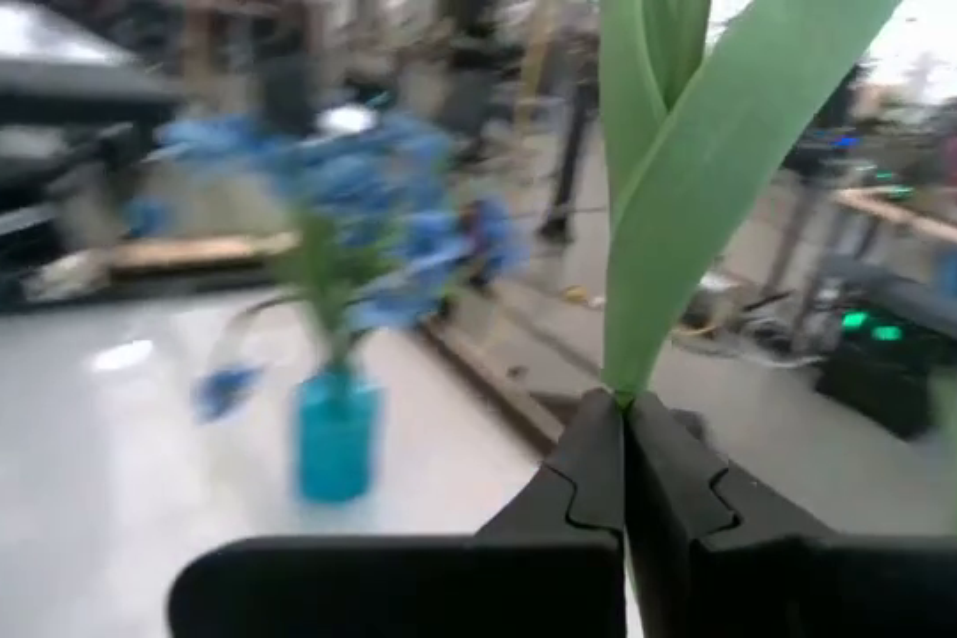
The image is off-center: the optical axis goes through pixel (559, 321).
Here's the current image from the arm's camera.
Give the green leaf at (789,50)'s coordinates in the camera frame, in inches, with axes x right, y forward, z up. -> (1.3, 3.3, 1.6)
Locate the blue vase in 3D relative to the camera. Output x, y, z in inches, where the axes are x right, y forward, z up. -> (-6.6, 16.5, -2.2)
